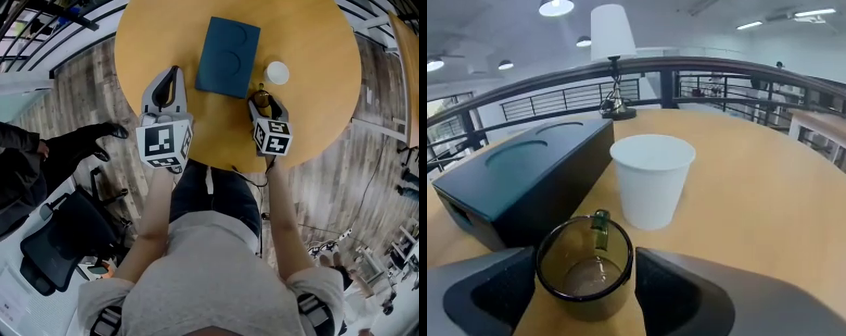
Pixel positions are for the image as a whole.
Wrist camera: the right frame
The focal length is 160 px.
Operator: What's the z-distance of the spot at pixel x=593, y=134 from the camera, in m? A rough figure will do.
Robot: Around 0.20 metres.
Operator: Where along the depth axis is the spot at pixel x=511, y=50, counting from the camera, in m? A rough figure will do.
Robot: Around 3.54 metres.
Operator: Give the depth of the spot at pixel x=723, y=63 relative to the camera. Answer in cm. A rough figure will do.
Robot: Around 84 centimetres.
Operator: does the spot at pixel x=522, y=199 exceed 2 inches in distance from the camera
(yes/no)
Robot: Yes.
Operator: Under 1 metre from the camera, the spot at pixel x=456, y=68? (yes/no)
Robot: No.
